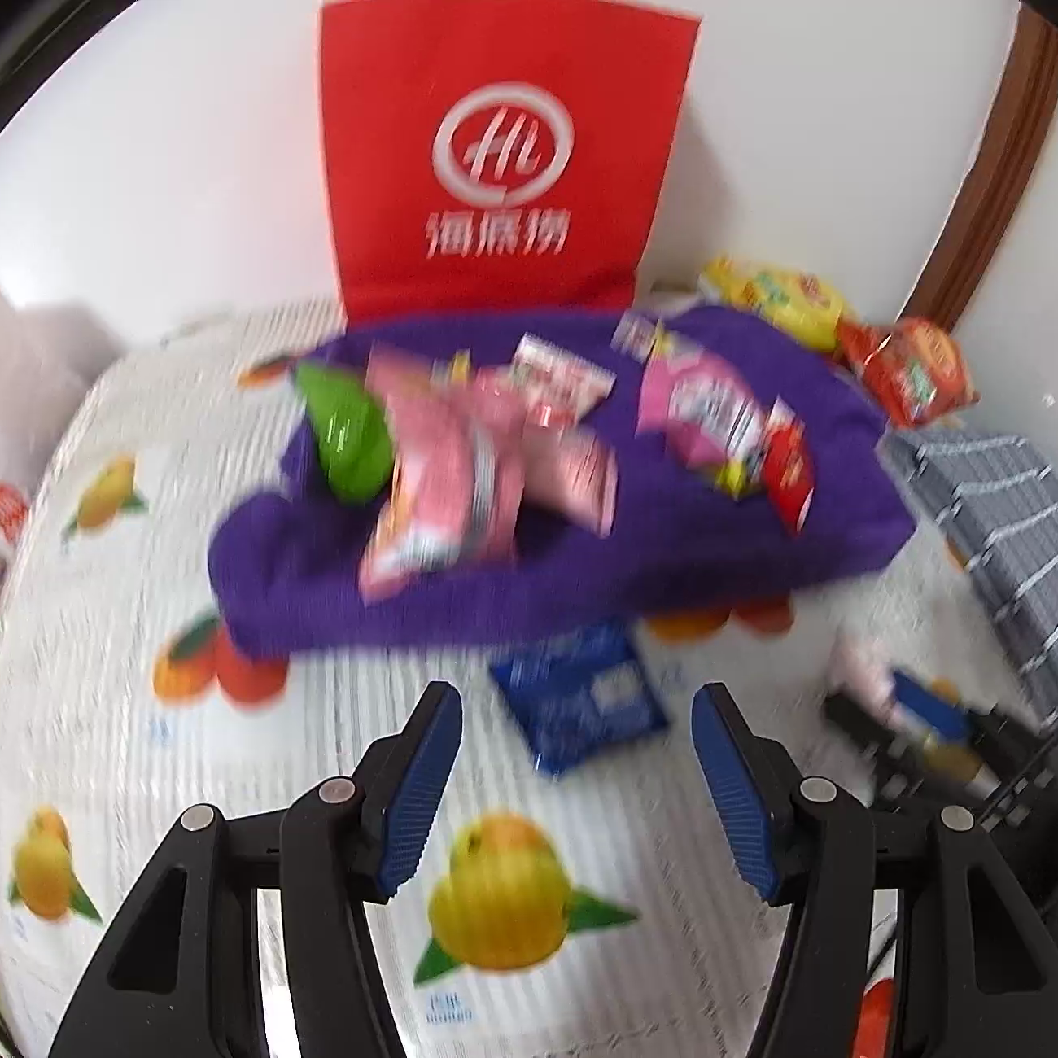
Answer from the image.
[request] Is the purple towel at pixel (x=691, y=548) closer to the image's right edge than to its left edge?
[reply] yes
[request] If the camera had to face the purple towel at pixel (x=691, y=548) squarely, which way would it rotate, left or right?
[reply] right
